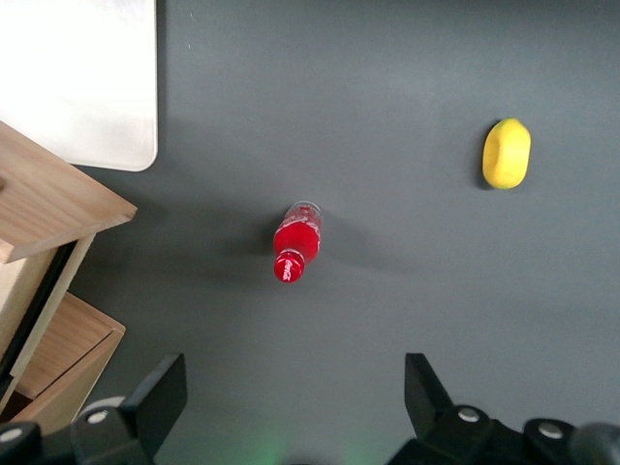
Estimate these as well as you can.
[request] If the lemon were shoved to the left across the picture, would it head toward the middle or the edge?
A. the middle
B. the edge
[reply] A. the middle
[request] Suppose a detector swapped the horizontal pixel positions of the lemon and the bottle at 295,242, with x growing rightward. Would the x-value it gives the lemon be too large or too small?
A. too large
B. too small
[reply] B. too small
